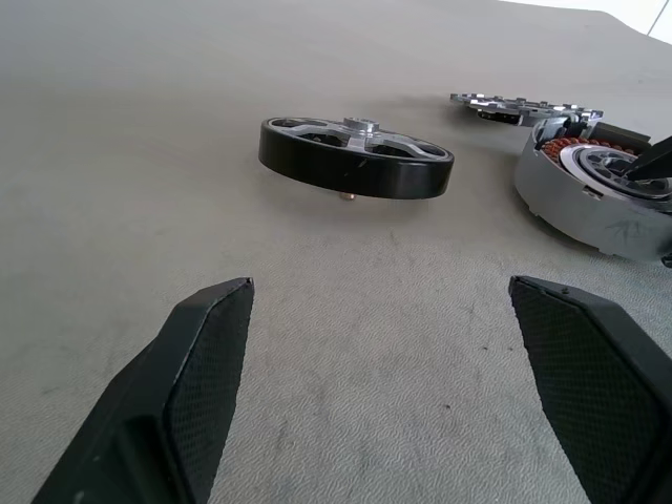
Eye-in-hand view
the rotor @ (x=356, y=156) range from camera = 14.4 centimeters
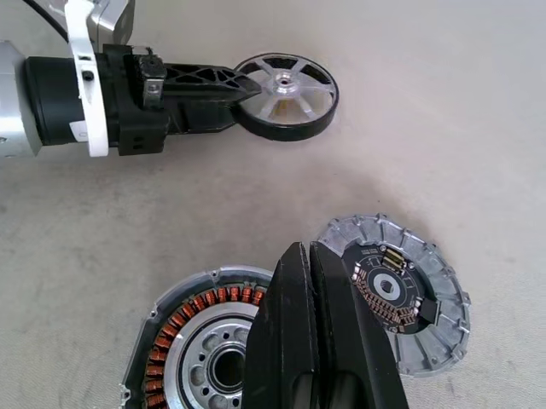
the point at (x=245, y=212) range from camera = 21.9 centimeters
